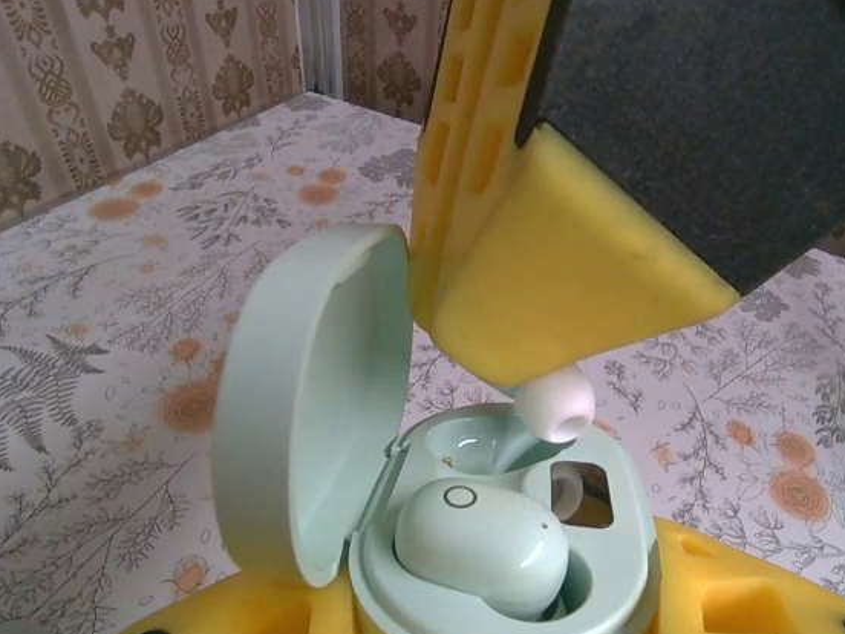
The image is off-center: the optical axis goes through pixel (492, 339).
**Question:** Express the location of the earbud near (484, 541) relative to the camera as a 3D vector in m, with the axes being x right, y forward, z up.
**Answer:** (-0.001, 0.067, -0.023)

